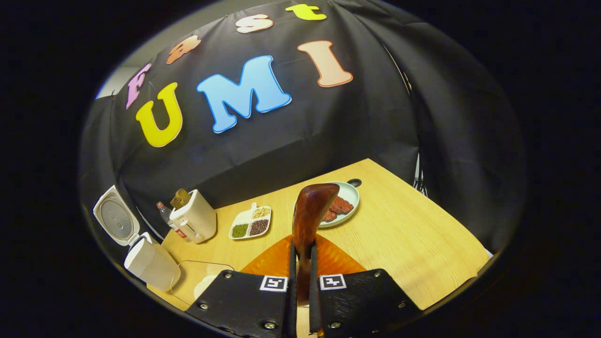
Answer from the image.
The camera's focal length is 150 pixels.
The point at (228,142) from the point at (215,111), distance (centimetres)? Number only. 17
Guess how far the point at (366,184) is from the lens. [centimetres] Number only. 49
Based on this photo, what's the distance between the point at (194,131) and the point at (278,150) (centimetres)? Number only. 40
